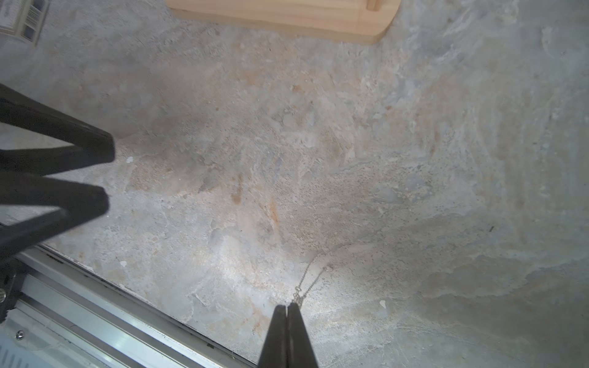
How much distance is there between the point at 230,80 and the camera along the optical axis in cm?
23.0

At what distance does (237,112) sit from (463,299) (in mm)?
275

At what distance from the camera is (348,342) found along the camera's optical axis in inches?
7.71

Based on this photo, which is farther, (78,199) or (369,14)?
(369,14)

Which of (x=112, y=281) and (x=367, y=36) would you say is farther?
(x=112, y=281)

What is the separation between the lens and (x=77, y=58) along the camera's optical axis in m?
0.265

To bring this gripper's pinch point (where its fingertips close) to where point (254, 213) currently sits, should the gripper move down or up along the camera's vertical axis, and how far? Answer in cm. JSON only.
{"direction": "up", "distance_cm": 3.2}

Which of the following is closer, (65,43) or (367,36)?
(367,36)

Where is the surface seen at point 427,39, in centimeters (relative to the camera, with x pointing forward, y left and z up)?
(20.2, -14.0, 14.2)

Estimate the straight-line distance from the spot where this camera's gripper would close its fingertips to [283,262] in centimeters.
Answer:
11.5

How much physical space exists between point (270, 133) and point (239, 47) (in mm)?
100

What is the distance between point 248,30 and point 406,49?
0.167 m

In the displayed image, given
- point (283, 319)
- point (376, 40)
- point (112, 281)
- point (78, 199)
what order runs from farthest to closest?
point (112, 281), point (376, 40), point (78, 199), point (283, 319)

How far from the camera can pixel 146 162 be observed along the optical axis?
0.787ft

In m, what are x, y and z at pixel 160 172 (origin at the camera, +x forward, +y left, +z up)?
(0.236, 0.143, 0.024)

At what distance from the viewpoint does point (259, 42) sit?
228mm

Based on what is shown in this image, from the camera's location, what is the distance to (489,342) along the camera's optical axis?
0.587 ft

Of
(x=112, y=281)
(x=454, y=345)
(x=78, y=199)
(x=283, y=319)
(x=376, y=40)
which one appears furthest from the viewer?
(x=112, y=281)

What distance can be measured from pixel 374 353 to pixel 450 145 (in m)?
0.195

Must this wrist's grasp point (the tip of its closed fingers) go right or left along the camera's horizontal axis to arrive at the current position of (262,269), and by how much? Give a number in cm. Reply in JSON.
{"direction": "left", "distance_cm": 2.4}

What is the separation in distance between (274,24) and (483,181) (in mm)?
248

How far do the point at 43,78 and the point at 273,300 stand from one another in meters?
0.397

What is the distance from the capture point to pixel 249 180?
22.0cm

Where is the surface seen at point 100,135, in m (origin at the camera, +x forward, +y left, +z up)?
(0.141, 0.126, 0.038)

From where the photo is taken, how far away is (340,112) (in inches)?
8.27

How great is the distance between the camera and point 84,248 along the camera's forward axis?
0.246 m

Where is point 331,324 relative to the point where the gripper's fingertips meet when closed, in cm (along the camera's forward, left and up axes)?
(10.4, -4.4, -6.6)
